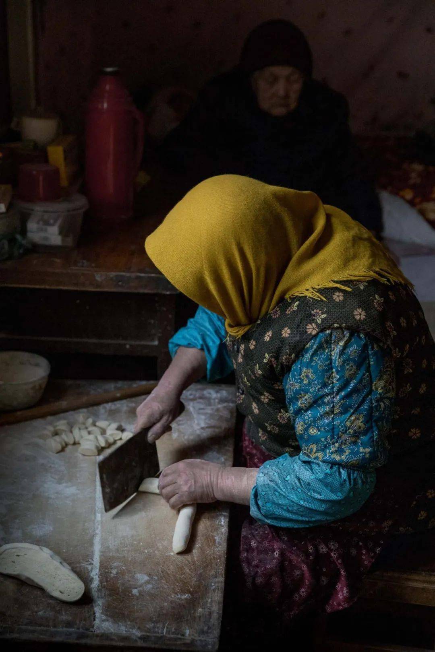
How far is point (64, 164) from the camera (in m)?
2.344
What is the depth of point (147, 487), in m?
1.492
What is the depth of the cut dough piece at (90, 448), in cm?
160.8
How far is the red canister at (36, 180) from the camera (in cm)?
213.3
